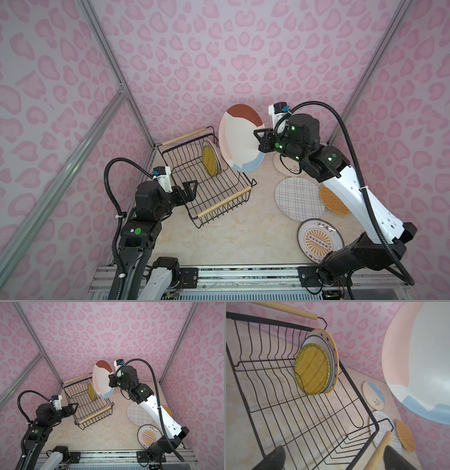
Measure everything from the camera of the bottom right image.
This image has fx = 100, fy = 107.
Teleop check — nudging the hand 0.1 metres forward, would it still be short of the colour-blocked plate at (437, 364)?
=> yes
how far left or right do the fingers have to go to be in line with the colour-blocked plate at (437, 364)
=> right 7.8 inches
